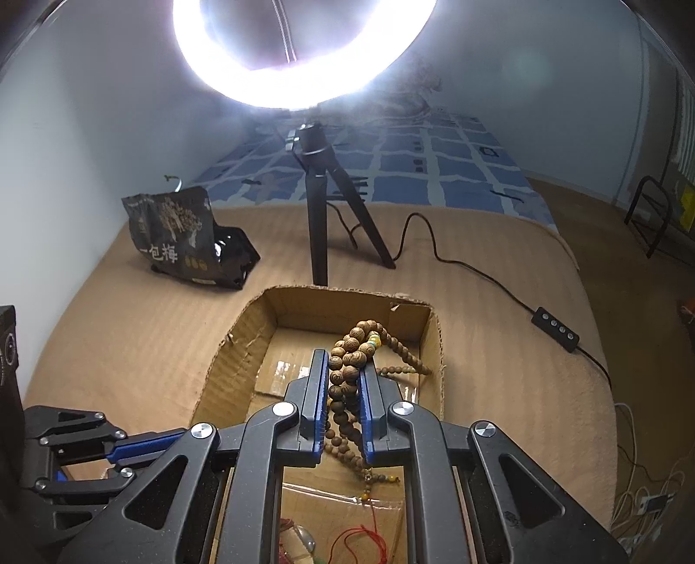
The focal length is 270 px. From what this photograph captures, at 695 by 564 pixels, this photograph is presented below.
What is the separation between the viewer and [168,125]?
0.58m

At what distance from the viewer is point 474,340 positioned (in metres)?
0.25

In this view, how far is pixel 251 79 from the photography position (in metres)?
0.18

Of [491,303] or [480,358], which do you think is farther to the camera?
[491,303]

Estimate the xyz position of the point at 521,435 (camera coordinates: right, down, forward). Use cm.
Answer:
(16.5, 13.5, 17.7)

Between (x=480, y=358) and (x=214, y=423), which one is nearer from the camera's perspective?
(x=214, y=423)

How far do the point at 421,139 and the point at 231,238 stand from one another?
27.69 inches

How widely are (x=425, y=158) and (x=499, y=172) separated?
0.20 m

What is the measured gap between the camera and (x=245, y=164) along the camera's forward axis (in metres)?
0.73

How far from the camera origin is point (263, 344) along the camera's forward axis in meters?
0.26

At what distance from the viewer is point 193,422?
0.16 metres

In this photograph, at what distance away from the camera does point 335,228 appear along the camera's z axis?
41.1 cm

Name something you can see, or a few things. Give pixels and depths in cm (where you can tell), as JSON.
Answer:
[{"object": "long brown wooden bead necklace", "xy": [348, 369]}, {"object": "box", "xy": [243, 339], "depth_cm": 23.3}]

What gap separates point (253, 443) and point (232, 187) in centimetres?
67.9

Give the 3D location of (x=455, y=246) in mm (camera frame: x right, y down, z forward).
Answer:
(163, -61, 357)

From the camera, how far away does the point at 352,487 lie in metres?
0.17

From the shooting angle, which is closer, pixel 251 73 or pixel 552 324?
pixel 251 73

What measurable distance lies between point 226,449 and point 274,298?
19.8cm
